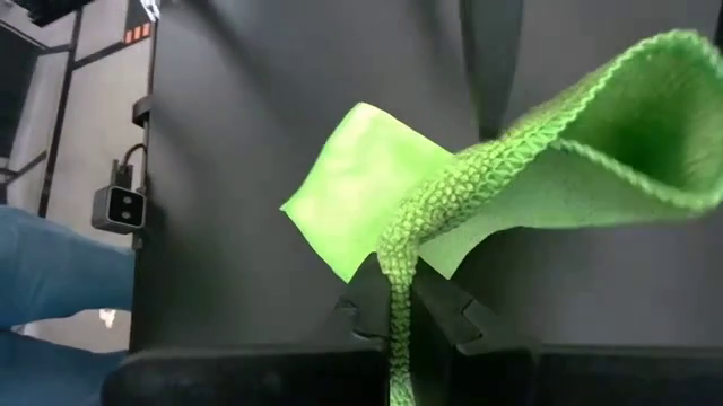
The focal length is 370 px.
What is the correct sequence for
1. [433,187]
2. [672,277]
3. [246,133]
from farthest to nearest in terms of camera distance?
[246,133], [672,277], [433,187]

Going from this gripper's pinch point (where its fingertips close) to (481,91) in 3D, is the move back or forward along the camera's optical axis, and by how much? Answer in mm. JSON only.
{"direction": "back", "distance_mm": 25}

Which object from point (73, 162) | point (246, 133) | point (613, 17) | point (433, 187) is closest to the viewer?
point (433, 187)

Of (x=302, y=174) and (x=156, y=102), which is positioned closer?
(x=302, y=174)

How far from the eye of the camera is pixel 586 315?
26.3cm

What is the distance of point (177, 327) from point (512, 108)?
1.288ft

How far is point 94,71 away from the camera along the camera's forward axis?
2.11 m

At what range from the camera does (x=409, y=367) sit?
0.09m

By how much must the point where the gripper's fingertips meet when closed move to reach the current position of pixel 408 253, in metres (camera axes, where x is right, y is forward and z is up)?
(0.001, -0.015, 0.006)

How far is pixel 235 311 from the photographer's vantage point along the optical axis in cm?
35.8

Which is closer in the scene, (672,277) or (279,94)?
(672,277)

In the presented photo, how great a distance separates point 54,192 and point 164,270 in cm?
200.5

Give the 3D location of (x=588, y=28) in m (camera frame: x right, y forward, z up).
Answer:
(0.205, 0.330, 0.160)

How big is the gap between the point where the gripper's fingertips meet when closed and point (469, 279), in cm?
20.7

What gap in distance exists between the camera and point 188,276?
1.282 feet

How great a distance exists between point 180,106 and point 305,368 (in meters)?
0.52

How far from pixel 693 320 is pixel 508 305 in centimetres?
11.5

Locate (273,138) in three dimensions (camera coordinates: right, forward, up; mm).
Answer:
(-100, 410, 75)

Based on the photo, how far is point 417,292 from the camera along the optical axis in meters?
0.08

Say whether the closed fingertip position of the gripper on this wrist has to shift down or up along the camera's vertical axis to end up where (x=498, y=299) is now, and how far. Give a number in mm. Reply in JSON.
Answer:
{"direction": "down", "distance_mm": 56}

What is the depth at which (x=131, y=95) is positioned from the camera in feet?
6.16

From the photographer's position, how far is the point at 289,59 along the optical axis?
0.44 meters

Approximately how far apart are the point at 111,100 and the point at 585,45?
2.27 meters

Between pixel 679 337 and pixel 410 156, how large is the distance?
23.9cm

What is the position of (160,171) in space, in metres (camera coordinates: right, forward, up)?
(-0.252, 0.454, 0.041)

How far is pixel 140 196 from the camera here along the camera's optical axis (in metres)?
0.43

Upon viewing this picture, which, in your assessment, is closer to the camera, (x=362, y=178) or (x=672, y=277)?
(x=672, y=277)
